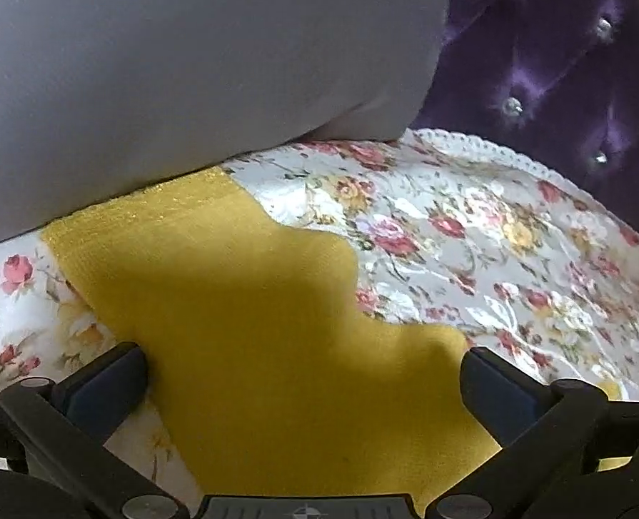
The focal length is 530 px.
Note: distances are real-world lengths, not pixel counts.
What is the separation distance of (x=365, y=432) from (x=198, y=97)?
133 millimetres

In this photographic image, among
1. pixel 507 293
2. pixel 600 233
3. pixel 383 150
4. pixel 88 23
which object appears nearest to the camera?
pixel 88 23

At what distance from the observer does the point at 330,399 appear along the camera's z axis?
164 mm

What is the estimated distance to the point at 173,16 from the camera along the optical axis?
0.537 ft

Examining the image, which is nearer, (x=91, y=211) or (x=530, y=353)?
(x=91, y=211)

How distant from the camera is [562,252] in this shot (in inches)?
13.44

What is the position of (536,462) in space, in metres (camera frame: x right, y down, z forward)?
(0.033, 0.031, 0.072)

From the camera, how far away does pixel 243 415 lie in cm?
15.0

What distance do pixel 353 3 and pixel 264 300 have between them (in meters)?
0.16

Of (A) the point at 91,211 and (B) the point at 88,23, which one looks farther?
(A) the point at 91,211

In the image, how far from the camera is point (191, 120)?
193mm

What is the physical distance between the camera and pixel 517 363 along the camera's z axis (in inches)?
8.79

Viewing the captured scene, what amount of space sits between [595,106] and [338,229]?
351 millimetres

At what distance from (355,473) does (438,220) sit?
180mm

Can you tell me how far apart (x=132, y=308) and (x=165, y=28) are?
0.09m

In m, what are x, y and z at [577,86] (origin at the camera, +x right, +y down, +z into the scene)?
(0.245, -0.160, 0.440)

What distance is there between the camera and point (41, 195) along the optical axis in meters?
0.16

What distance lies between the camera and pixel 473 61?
0.45 m

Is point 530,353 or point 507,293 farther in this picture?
point 507,293

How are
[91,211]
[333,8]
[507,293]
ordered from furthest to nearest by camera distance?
[507,293]
[333,8]
[91,211]

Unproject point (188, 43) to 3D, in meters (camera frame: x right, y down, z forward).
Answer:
(-0.046, -0.077, 0.174)

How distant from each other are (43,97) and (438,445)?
0.546 ft

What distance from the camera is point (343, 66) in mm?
255
